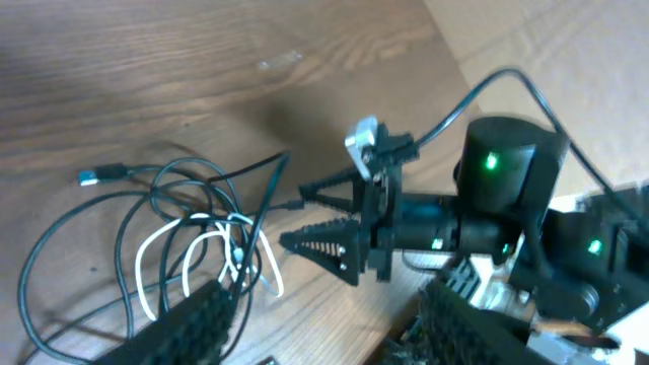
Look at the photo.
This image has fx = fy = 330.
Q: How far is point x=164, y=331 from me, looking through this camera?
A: 64 mm
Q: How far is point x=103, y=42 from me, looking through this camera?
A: 349 mm
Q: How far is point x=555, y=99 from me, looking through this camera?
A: 709 mm
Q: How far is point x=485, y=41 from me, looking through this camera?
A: 755 mm
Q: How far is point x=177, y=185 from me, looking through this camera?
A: 354 mm
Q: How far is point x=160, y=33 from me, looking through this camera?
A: 389 mm
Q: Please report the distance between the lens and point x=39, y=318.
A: 265 mm
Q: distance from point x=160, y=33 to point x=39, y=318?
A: 315 mm
